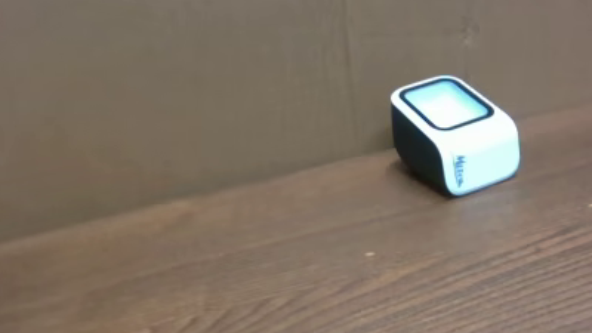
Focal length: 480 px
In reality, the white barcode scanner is 11.8 cm wide.
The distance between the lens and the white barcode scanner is 46.8 cm.
